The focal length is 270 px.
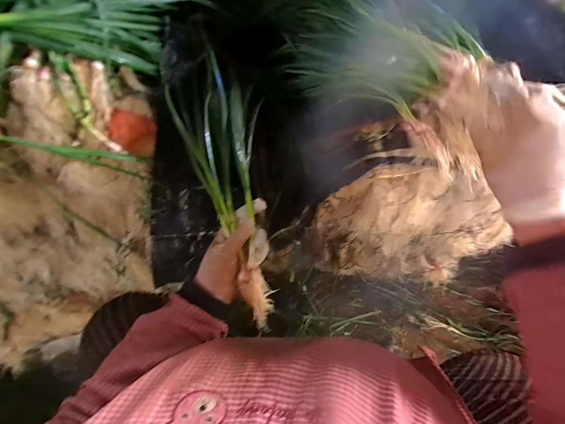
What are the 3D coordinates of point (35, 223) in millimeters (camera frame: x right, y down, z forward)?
(-426, 20, 461)

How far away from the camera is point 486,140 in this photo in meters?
0.288

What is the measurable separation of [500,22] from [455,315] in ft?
2.488

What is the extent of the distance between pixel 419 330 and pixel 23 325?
1037 mm

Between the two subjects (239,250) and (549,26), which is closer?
(239,250)

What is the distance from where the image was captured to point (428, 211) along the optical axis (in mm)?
552

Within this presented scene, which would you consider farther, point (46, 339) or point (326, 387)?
point (46, 339)

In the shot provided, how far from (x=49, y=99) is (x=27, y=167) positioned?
12.6cm

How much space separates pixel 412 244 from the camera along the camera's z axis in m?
0.745

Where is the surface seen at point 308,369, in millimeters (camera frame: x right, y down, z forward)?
(25, 155, 263)

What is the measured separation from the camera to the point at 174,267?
483mm

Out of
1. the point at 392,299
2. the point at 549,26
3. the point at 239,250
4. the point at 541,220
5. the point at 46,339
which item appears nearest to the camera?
the point at 541,220

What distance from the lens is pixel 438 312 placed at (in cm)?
83.2

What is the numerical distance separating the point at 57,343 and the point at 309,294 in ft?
2.235

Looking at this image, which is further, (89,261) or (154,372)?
(89,261)

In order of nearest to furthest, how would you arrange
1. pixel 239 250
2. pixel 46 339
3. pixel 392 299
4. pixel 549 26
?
pixel 239 250 → pixel 549 26 → pixel 46 339 → pixel 392 299

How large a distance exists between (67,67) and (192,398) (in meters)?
0.457

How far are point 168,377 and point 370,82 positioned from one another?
0.499 m

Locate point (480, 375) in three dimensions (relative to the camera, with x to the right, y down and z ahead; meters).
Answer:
(0.309, 0.255, 0.418)

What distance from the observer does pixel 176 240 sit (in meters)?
0.488

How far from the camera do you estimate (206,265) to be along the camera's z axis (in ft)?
1.193

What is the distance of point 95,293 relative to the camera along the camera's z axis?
2.188 feet

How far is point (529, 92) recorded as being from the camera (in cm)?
26.5
